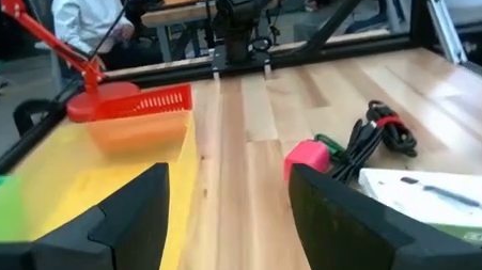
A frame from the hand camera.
### I need to center on the pink charger. Shift left or right?
Right

### If the end effector travels 18 inches straight along where it's pointed, does it stop short of the pink charger? Write 1 for yes and 0 for no.
0

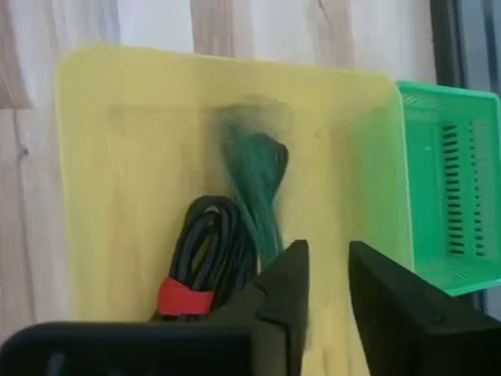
### I need to center on the red strap. Shift left or right?
Left

### If the end effector travels 1.4 inches straight along where it's pointed, does it stop short of the red strap? Write 1 for yes and 0 for no.
1

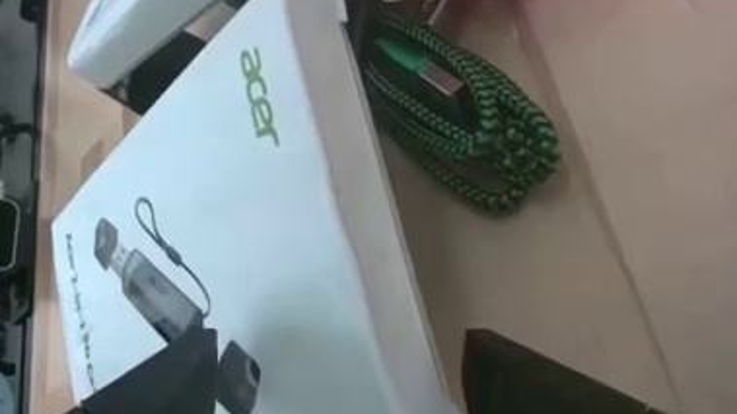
### I need to center on the white carded package at <244, 179>. Shift left or right?
Left

### If the end effector travels 1 inch straight along where it's pointed, does it stop short of the white carded package at <244, 179>? Write 1 for yes and 0 for no.
0

